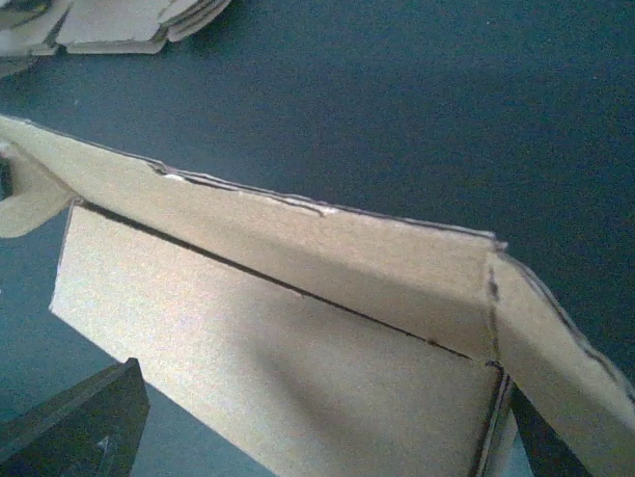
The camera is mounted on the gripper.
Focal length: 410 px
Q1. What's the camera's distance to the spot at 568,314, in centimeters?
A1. 16.0 centimeters

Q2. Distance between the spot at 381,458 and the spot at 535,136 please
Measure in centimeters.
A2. 15.3 centimeters

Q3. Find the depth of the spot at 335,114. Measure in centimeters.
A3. 23.6 centimeters

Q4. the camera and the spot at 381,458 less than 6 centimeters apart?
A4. No

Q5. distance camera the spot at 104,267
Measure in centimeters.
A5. 15.5 centimeters

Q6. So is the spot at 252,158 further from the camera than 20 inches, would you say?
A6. No

